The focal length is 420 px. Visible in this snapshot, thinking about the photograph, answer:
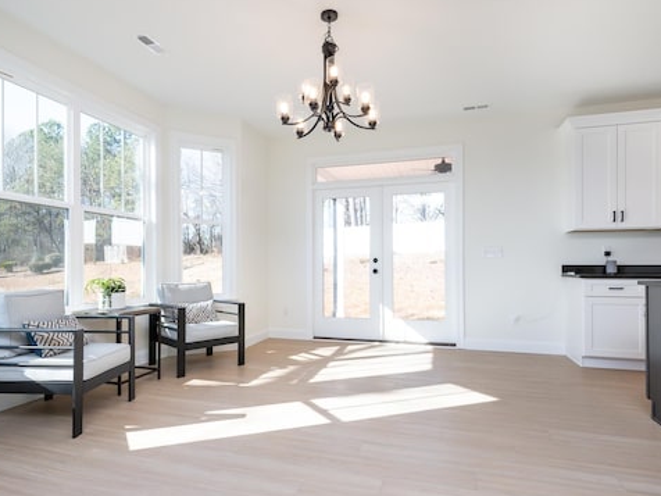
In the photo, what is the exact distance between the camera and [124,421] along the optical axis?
2754mm

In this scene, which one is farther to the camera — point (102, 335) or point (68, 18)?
point (102, 335)

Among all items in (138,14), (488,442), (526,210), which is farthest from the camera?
(526,210)

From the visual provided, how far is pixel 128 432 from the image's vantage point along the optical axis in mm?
2577

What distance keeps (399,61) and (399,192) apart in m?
1.99

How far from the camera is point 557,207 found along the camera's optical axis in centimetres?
501

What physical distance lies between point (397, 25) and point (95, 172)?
294 centimetres

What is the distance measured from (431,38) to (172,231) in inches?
128

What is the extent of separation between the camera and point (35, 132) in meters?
3.32

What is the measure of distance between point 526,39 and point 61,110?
12.6 feet

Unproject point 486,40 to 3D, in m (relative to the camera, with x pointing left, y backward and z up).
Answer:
(-1.23, -3.48, 1.63)

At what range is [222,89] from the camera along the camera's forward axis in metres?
4.40

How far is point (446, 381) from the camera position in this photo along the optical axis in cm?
380

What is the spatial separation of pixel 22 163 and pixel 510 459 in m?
3.92

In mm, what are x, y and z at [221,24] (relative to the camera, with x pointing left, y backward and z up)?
(818, -3204, 1659)

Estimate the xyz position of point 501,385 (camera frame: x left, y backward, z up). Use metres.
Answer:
(-1.47, -3.68, -1.19)

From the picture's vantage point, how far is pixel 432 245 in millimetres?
5448

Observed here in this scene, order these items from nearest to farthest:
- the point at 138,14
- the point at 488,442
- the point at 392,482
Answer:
the point at 392,482
the point at 488,442
the point at 138,14

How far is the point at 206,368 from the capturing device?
13.7ft

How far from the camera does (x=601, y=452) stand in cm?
240

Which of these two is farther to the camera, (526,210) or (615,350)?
(526,210)

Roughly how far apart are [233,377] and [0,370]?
181 cm

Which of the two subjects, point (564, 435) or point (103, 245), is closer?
point (564, 435)
